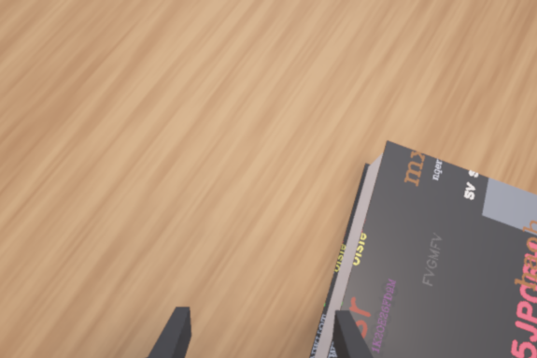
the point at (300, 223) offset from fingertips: Right 18 mm / up 18 mm / forward 54 mm
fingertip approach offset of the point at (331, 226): 55 mm
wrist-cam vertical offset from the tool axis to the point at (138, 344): Down 23 mm
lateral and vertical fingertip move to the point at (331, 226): Right 33 mm / up 16 mm
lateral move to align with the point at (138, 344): Left 53 mm
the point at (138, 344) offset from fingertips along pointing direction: 16 mm
